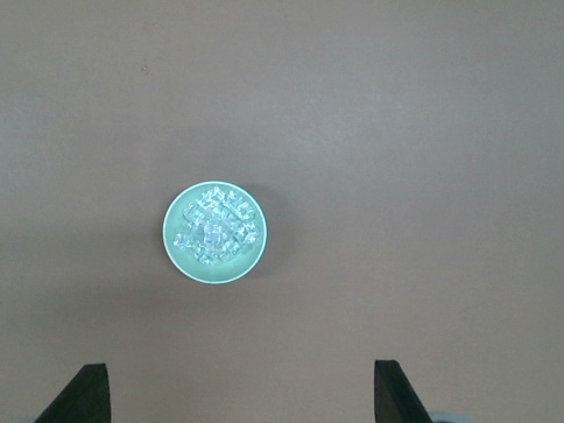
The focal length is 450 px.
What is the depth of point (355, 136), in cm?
63.1
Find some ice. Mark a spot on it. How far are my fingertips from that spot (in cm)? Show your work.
Where the fingertips would meet: at (242, 370), depth ≈ 16.4 cm
Ice: at (217, 227), depth ≈ 61.0 cm
Forward = object depth - fingertip depth = 61.0 - 16.4 = 44.6 cm
Right of the fingertips ≈ -6.3 cm
Down from the fingertips ≈ -3.0 cm
Total distance = sqrt(forward^2 + right^2 + down^2) = sqrt(44.6^2 + (-6.3)^2 + (-3.0)^2) = 45.1 cm
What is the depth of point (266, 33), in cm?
61.7
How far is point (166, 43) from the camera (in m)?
0.616
